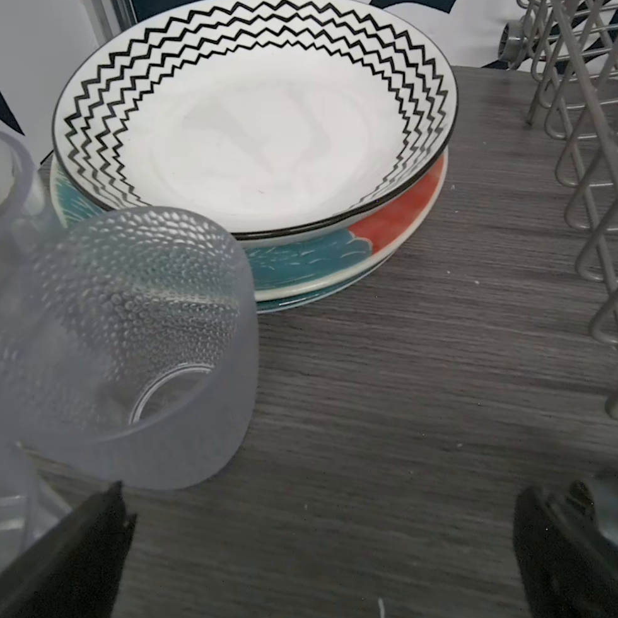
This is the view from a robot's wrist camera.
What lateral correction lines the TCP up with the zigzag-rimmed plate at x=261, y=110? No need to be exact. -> 3 cm left
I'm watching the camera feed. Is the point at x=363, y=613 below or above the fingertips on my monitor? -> below
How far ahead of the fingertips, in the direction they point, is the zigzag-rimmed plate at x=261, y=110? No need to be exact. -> 22 cm
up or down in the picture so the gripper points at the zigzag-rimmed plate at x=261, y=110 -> up
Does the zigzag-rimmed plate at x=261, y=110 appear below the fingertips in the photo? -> no
